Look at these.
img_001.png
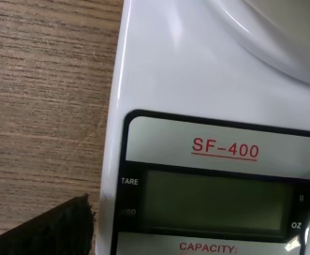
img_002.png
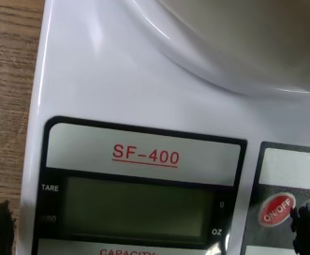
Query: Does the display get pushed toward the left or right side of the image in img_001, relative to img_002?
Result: right
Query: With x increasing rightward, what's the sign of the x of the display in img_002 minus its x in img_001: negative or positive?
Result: negative
